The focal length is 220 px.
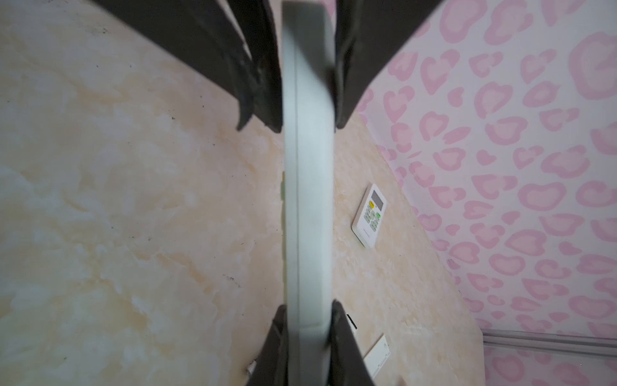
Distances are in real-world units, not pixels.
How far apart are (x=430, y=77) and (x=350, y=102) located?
0.525m

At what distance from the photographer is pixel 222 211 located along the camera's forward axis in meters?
0.242

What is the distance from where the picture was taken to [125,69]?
219mm

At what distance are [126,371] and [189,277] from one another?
0.070 metres

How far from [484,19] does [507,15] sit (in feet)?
0.108

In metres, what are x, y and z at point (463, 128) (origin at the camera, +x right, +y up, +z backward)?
(0.348, 0.136, -0.490)

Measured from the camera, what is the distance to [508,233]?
0.539 metres

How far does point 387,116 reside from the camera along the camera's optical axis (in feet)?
1.824

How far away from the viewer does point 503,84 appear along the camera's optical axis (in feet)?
1.399

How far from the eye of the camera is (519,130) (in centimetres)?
44.5

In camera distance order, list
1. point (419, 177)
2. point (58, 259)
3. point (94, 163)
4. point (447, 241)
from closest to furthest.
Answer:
point (58, 259) → point (94, 163) → point (419, 177) → point (447, 241)

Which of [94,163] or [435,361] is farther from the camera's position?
[435,361]

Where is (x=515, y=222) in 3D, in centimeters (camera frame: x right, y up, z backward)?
(49.5, -6.5, -52.0)

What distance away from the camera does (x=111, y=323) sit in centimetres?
16.0

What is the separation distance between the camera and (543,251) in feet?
1.699

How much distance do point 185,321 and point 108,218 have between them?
0.104 m

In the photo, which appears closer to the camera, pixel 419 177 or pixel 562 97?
pixel 562 97

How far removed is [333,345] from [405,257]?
1.563 ft

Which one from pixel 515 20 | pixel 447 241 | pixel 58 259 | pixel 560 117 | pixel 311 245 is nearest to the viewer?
pixel 311 245

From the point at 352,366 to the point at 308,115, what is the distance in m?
0.067

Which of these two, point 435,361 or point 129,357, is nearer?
point 129,357

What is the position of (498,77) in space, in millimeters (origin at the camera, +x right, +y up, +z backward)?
(370, 211, -425)

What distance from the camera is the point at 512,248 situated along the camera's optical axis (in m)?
0.550
